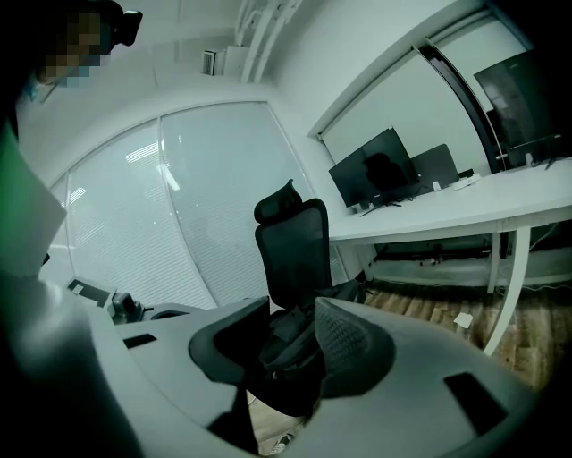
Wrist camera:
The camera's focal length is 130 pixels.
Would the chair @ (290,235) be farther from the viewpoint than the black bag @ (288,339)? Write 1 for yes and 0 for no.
1
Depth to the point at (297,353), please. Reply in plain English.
Roughly 18 centimetres.
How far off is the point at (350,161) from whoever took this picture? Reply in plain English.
93 centimetres from the camera.
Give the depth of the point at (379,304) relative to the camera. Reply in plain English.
I'd say 98 centimetres.
